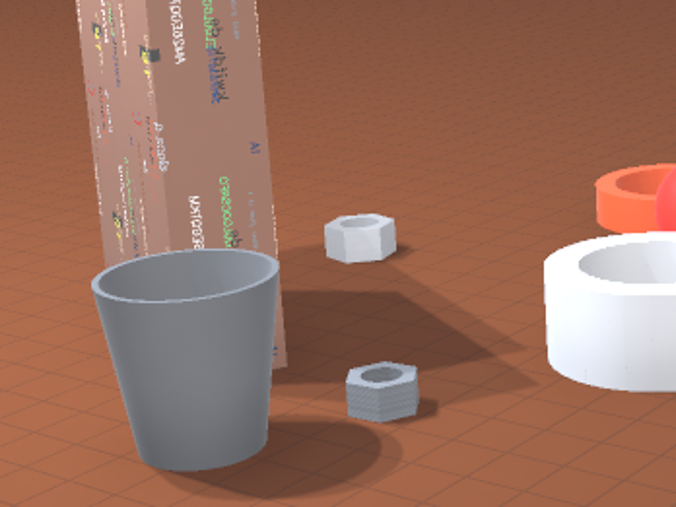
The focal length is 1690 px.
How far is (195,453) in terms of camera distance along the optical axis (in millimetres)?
749

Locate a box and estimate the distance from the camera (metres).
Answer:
[175,113], 0.822 metres

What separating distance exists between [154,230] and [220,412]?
0.495ft

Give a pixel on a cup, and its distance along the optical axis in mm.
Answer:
(193,352), 729 mm

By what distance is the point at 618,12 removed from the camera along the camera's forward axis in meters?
2.02

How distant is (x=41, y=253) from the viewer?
3.709 feet

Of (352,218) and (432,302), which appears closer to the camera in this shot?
(432,302)

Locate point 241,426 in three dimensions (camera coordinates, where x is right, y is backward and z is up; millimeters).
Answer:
(-42, -752, -76)

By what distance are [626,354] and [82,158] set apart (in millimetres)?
722

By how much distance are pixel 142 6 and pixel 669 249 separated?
0.971 feet

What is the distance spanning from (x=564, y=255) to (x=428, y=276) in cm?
16.3

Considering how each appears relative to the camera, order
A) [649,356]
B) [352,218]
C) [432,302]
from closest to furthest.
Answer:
[649,356] → [432,302] → [352,218]

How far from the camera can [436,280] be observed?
1001 mm

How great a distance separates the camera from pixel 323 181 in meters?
1.27

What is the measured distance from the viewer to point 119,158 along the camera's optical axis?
91.5cm

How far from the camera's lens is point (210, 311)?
0.72m

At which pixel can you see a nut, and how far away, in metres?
[360, 237], 1.047 metres

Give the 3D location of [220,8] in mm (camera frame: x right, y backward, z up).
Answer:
(-57, -817, 118)

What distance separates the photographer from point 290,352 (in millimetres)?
896
